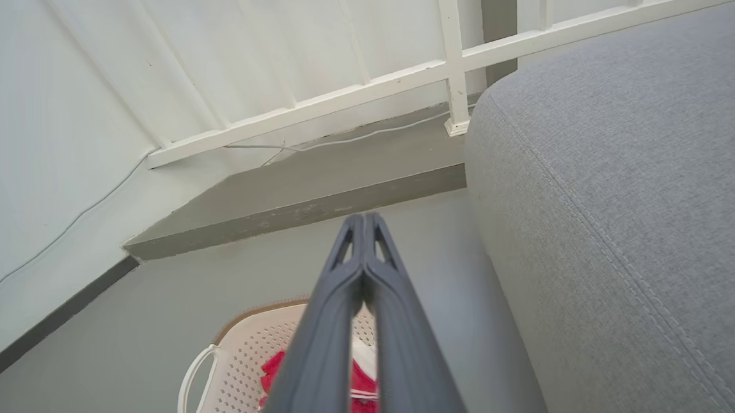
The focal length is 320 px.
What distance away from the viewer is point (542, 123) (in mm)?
316

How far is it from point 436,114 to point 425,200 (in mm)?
301

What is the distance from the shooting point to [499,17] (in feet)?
2.613

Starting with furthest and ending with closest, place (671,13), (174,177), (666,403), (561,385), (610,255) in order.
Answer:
(174,177) > (671,13) > (561,385) > (610,255) > (666,403)

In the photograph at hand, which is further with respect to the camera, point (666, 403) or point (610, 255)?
point (610, 255)

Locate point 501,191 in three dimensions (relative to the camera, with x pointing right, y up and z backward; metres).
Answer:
(0.145, 0.016, -0.347)

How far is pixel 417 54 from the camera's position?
793 mm

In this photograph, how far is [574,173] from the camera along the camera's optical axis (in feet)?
0.856

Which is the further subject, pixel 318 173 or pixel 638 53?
pixel 318 173

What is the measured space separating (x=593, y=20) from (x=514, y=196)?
0.585m

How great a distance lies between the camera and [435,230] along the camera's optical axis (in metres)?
0.678

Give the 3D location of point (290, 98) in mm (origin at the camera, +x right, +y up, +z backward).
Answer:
(-186, 263, -744)

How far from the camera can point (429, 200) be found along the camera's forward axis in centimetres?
74.9

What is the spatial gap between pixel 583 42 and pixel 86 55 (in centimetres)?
112.9

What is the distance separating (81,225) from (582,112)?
109.7 cm

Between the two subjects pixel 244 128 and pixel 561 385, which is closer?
pixel 561 385

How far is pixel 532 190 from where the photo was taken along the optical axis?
29.3 cm

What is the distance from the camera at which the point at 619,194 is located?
0.743 ft

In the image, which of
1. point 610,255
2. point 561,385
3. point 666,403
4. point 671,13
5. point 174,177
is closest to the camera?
point 666,403

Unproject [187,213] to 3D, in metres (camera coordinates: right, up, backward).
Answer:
(-0.545, -0.021, -0.917)

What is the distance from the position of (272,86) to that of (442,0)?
483 mm

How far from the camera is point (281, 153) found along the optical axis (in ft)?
3.343

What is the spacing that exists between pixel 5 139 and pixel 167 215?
41.1 centimetres
